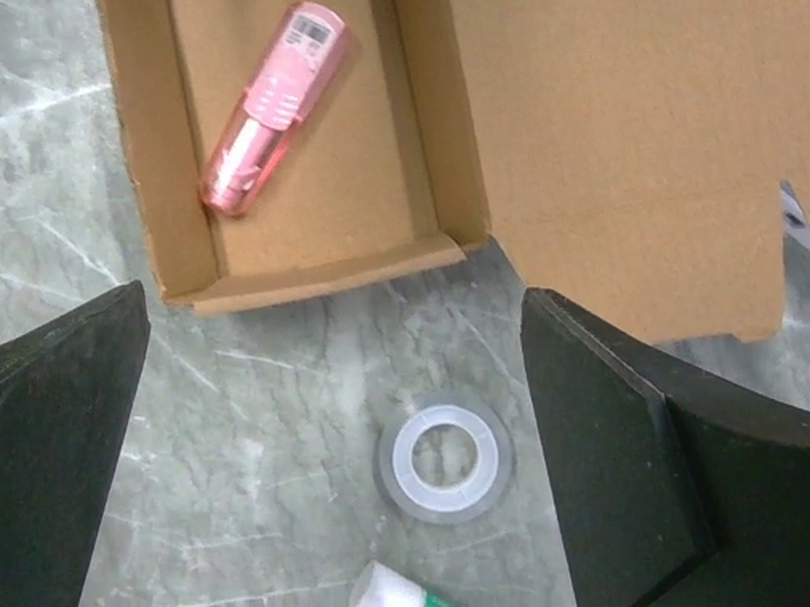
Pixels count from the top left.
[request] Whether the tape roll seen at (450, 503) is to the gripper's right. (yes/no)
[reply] yes
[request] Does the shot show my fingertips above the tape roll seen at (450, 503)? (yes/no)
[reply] yes
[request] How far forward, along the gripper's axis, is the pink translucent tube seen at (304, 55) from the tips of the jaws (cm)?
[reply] 13.0 centimeters
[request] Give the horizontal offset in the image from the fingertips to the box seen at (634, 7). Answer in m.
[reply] 0.090 meters to the right
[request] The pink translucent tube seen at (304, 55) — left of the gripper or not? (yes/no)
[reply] yes
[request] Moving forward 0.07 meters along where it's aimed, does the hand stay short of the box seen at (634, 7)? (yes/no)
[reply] yes
